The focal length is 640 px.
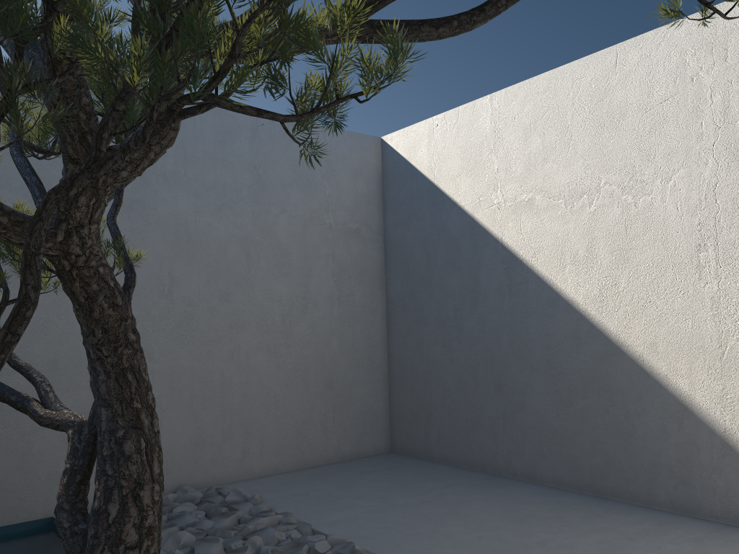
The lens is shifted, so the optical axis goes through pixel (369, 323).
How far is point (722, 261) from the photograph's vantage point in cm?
338

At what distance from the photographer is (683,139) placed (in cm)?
353

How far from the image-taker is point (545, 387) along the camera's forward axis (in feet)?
14.1

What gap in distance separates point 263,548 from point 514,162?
118 inches

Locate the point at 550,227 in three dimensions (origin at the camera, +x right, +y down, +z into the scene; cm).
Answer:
(120, -63, 423)

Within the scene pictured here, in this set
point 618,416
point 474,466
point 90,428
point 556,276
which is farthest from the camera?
point 474,466

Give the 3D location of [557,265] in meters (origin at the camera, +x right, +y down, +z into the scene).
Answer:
(1.23, -0.38, 4.19)

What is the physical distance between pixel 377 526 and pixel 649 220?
2339 mm

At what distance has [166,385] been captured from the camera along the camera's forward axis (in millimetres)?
4369

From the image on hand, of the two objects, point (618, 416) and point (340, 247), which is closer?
point (618, 416)

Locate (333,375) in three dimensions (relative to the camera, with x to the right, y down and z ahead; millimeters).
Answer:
(-293, 428, 5228)

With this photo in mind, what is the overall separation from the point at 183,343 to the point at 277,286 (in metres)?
0.86

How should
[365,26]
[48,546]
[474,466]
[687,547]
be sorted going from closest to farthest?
[365,26] < [687,547] < [48,546] < [474,466]

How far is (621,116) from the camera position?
3.81 meters

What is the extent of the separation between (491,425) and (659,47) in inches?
104

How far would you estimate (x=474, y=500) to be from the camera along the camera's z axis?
3.98m

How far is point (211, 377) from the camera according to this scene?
180 inches

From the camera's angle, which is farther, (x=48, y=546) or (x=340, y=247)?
(x=340, y=247)

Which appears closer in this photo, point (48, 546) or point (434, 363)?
point (48, 546)

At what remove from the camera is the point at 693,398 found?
352 cm

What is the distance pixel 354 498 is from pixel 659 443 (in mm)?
1873

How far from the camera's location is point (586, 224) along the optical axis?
4.01 meters

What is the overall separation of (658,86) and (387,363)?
298 cm
